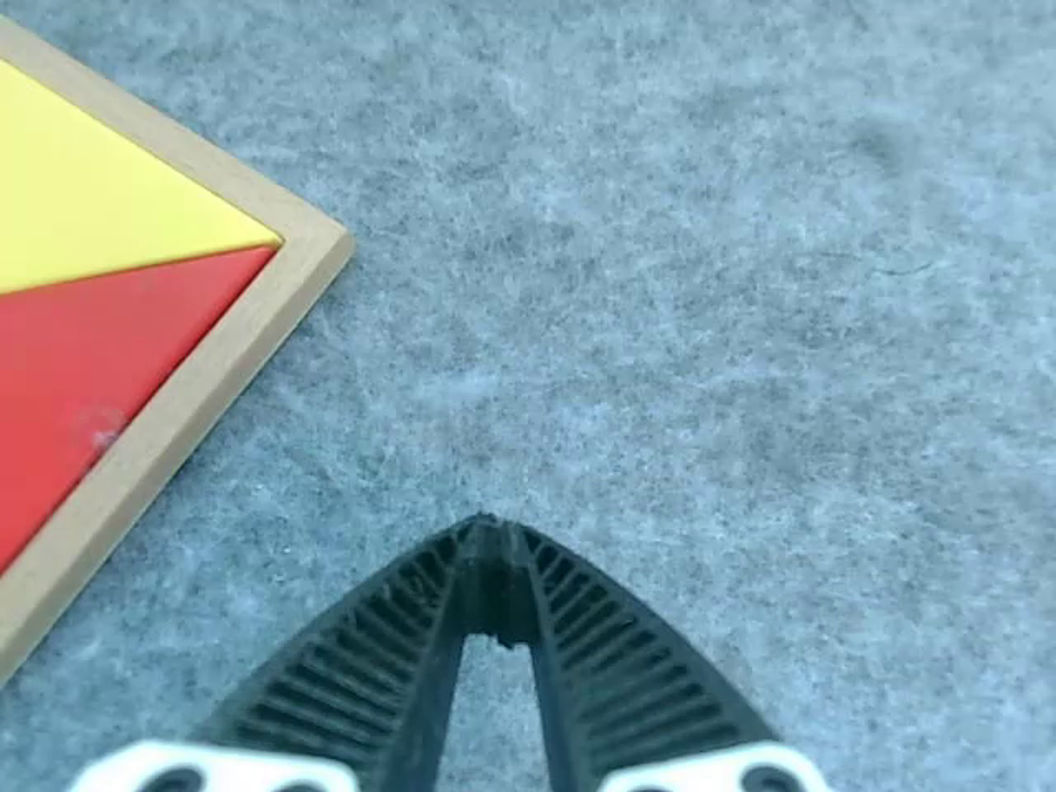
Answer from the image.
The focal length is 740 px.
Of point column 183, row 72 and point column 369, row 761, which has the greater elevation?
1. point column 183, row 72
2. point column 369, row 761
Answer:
2
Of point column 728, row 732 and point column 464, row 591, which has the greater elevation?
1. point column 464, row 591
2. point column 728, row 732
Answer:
2
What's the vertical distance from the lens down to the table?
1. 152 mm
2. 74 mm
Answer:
1
